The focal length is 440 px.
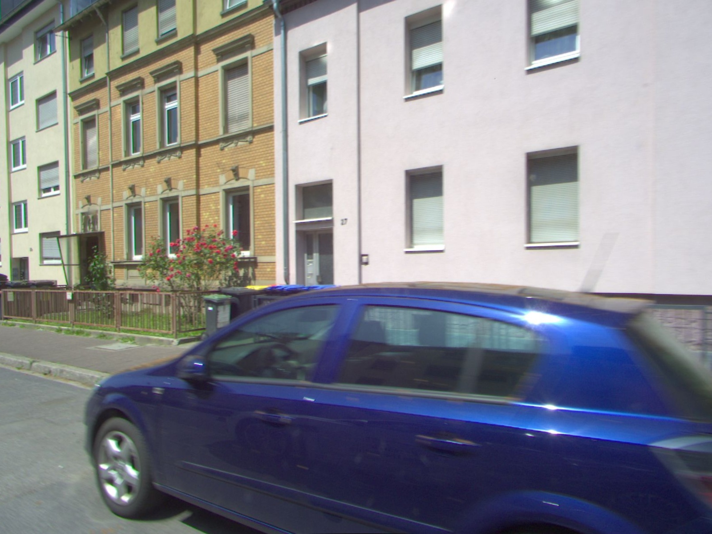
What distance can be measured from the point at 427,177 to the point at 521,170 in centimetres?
204

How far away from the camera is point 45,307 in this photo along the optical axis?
11874 millimetres

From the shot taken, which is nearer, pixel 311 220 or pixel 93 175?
pixel 311 220

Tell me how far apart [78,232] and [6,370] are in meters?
11.3

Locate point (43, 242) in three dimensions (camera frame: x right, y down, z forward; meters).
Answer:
(-13.45, -1.02, 19.02)

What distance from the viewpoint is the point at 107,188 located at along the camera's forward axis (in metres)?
15.9

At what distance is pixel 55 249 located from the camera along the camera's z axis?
18.4 metres

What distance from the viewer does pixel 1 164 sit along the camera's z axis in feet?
70.0

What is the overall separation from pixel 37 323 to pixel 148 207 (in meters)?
4.54

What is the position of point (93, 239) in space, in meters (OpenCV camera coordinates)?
(-10.02, -1.00, 16.83)

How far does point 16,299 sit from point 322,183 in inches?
390

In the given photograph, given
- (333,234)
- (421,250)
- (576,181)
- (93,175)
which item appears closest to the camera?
(576,181)

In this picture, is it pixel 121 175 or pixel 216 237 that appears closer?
pixel 216 237

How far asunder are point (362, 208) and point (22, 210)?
19.6 meters

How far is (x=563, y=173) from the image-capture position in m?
7.93

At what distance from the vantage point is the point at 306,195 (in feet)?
36.7

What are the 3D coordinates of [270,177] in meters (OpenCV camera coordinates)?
(-2.23, -2.25, 11.54)

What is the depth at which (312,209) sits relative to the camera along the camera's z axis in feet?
36.6

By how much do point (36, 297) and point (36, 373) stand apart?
6.11 metres

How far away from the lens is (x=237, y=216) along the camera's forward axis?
507 inches

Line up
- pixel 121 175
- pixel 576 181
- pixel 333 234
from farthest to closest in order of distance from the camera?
pixel 121 175, pixel 333 234, pixel 576 181

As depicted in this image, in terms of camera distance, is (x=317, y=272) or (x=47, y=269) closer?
(x=317, y=272)

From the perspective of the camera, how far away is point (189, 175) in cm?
1322
